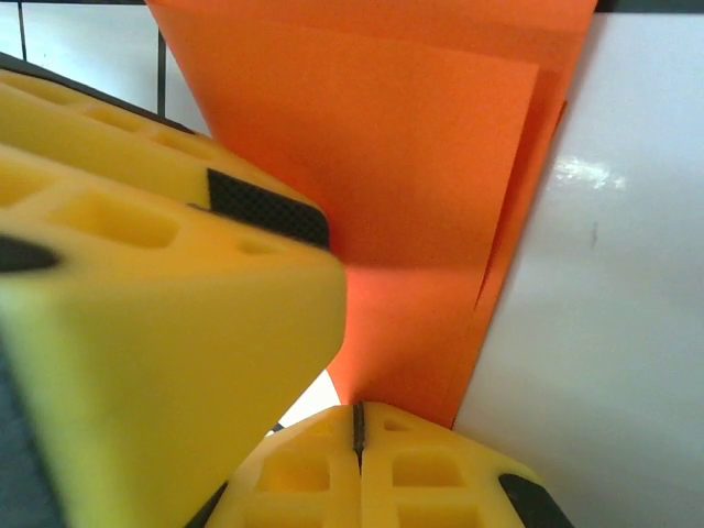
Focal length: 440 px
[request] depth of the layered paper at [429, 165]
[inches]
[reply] 2.7
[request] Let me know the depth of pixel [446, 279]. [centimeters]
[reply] 7.3
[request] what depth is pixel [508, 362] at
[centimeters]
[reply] 7.2
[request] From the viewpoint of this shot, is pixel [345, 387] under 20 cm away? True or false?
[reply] True
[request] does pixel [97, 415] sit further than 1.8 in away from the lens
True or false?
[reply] False
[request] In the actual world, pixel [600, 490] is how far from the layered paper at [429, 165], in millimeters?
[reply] 57
